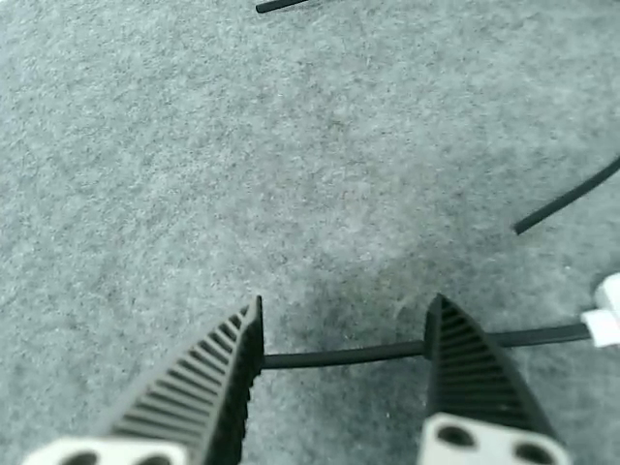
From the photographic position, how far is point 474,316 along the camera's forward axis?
0.530 ft

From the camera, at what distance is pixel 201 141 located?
23.5 cm

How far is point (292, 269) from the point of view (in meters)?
0.189

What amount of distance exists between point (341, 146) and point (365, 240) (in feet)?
0.170

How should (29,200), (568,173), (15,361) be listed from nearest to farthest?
(568,173) < (15,361) < (29,200)

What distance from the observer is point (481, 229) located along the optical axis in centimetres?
17.5

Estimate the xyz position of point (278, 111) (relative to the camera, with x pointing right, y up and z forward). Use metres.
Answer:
(-0.016, 0.064, 0.231)

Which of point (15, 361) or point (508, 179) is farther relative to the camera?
point (15, 361)

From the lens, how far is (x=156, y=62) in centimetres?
27.5

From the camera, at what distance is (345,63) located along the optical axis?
23.4 cm

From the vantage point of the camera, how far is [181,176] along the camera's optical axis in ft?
0.747

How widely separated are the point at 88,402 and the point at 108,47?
0.229 metres

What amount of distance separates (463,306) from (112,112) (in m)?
0.226

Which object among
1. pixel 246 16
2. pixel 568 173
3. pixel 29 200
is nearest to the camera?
pixel 568 173

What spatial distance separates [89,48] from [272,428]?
0.914ft

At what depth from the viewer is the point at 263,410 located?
166mm

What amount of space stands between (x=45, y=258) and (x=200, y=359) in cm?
17.0

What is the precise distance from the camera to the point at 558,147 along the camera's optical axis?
18.1cm

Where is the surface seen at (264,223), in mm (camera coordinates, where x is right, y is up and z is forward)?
(-20, 5, 202)

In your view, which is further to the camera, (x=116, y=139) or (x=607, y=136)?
(x=116, y=139)

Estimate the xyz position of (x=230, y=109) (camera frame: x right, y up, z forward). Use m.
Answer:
(-0.043, 0.068, 0.240)

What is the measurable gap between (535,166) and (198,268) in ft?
0.499

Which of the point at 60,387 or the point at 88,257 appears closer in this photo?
the point at 60,387
